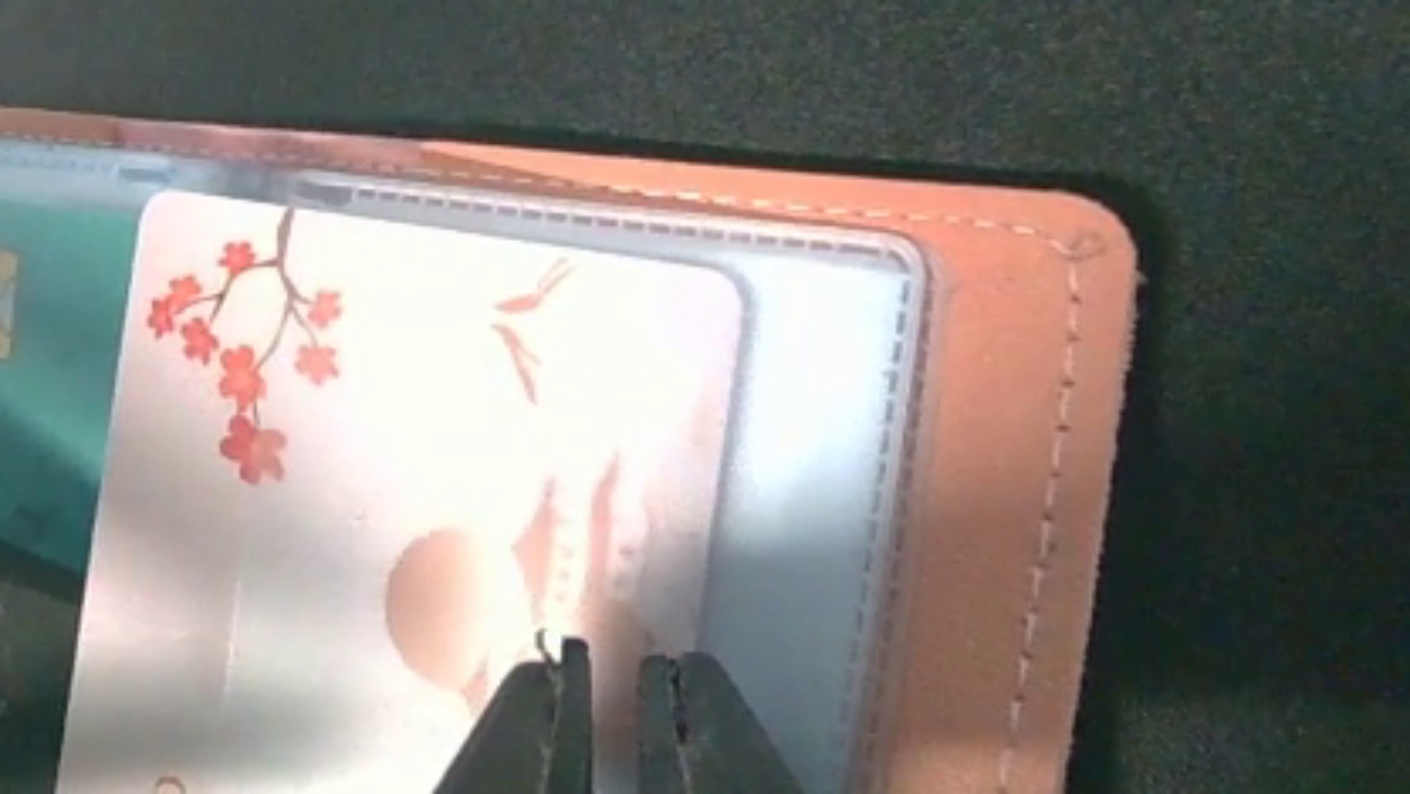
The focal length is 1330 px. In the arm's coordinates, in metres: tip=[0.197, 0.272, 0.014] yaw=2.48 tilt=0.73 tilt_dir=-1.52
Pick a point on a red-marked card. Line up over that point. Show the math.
Red-marked card: pixel (414, 451)
Going straight down, the gripper lands at: (616, 731)
Error right in the picture ≈ -0.016 m
Error up in the picture ≈ 0.021 m
Picture right, in the arm's axes = (cos(yaw), sin(yaw)) = (cos(2.48), sin(2.48)) = (-0.789, 0.614)
Picture up, in the arm's axes = (-sin(yaw), cos(yaw)) = (-0.614, -0.789)
Move = error right × picture right + error up × picture up = -0.016 × (-0.789, 0.614) + 0.021 × (-0.614, -0.789) = (0.000, -0.026) m
Target = tip + move = (0.197, 0.272) + (0.000, -0.026) = (0.197, 0.246) m
Length of the move = √(0.000² + (-0.026)²) = 0.026 m
Lined up to begin with (within 0.02 m)? 0.026 ≥ 0.02, so no
